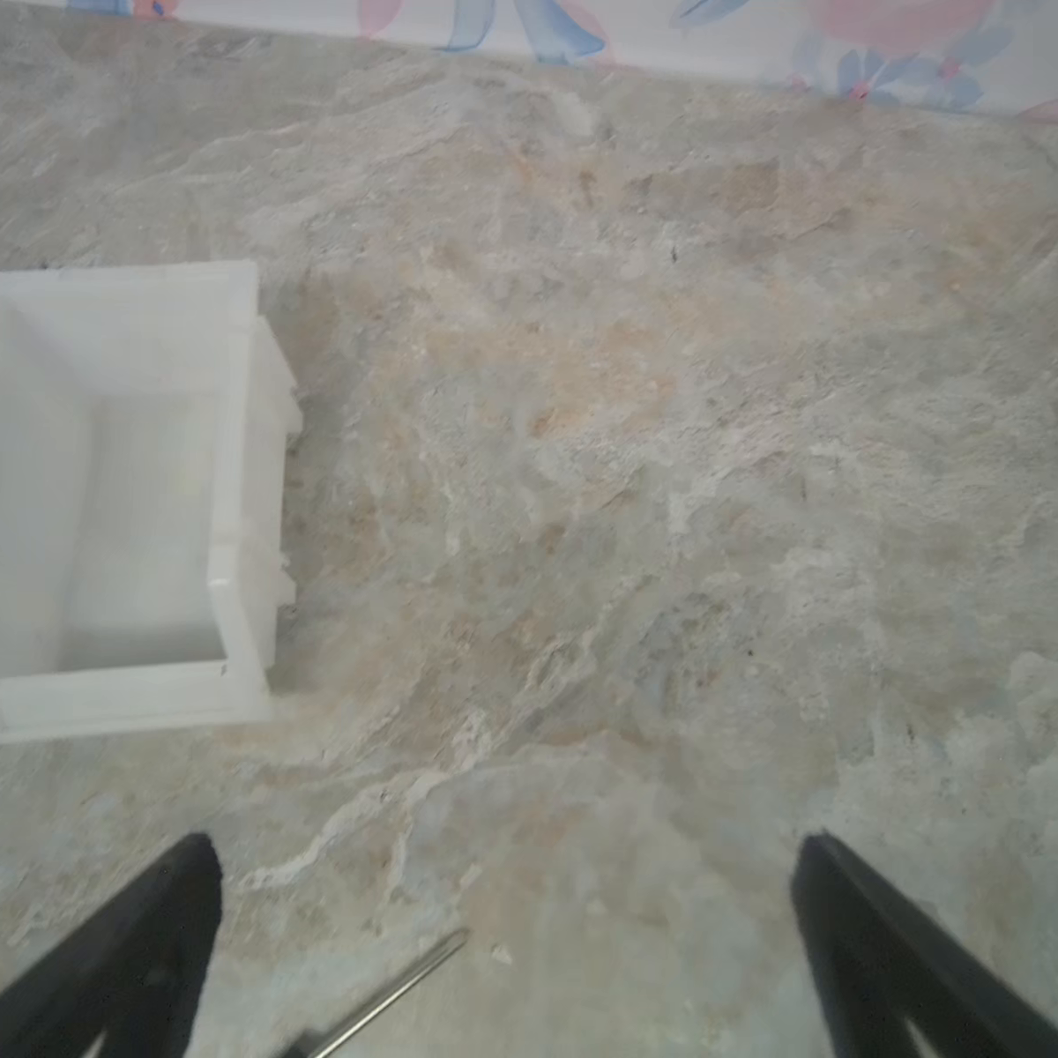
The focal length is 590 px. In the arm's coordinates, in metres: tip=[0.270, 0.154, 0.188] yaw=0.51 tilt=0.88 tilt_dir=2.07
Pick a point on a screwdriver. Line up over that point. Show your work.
Screwdriver: pixel (403, 982)
Where the gripper would land: (529, 831)
Gap right in the picture ≈ -0.049 m
Gap up in the picture ≈ -0.051 m
Picture right, in the arm's axes = (cos(yaw), sin(yaw)) = (cos(0.51), sin(0.51)) = (0.873, 0.488)
Picture up, in the arm's axes = (-sin(yaw), cos(yaw)) = (-0.488, 0.873)
Move = gap right × picture right + gap up × picture up = -0.049 × (0.873, 0.488) + (-0.051) × (-0.488, 0.873) = (-0.018, -0.068) m
New position = tip + move = (0.270, 0.154) + (-0.018, -0.068) = (0.252, 0.086) m
Distance to move = √((-0.018)² + (-0.068)²) = 0.070 m
Lined up before moving (within 0.02 m)? 0.070 ≥ 0.02, so no
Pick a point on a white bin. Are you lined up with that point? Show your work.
White bin: pixel (91, 585)
Where the gripper would land: (529, 831)
Gap right in the picture ≈ -0.212 m
Gap up in the picture ≈ 0.098 m
Picture right, in the arm's axes = (cos(yaw), sin(yaw)) = (cos(0.51), sin(0.51)) = (0.873, 0.488)
Picture up, in the arm's axes = (-sin(yaw), cos(yaw)) = (-0.488, 0.873)
Move = gap right × picture right + gap up × picture up = -0.212 × (0.873, 0.488) + 0.098 × (-0.488, 0.873) = (-0.233, -0.018) m
New position = tip + move = (0.270, 0.154) + (-0.233, -0.018) = (0.037, 0.136) m
Distance to move = √((-0.233)² + (-0.018)²) = 0.234 m
Lined up (within 0.02 m)? 0.234 ≥ 0.02, so no
